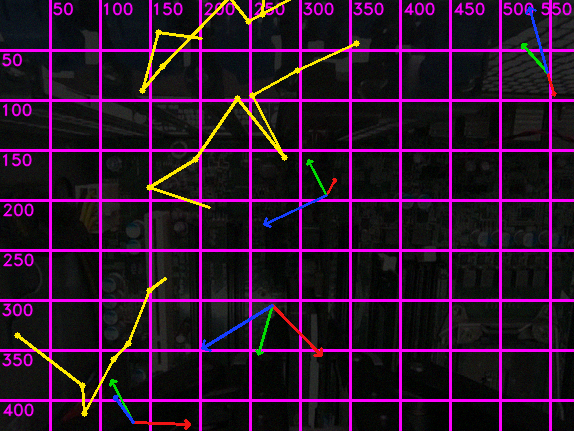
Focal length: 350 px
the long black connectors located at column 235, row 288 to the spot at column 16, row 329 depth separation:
0.057 metres.
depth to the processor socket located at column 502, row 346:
0.209 metres.
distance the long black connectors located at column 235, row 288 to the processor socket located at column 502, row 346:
0.163 metres.
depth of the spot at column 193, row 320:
0.198 metres.
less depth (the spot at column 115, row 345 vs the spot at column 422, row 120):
The spot at column 422, row 120.
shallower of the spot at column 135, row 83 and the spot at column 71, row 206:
The spot at column 135, row 83.
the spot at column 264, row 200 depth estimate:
0.193 metres.
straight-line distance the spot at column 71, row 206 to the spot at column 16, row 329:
0.062 metres.
